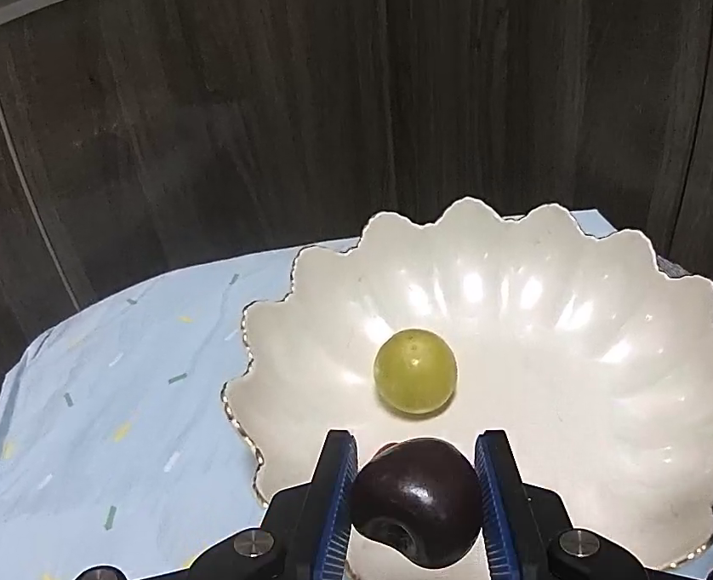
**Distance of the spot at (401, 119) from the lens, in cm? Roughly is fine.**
about 65 cm

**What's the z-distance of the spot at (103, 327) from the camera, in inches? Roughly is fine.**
about 16 in

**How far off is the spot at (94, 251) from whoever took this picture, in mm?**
about 464 mm

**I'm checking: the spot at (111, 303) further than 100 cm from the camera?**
nope

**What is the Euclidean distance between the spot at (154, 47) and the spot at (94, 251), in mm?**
about 199 mm

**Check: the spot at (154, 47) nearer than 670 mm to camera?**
yep

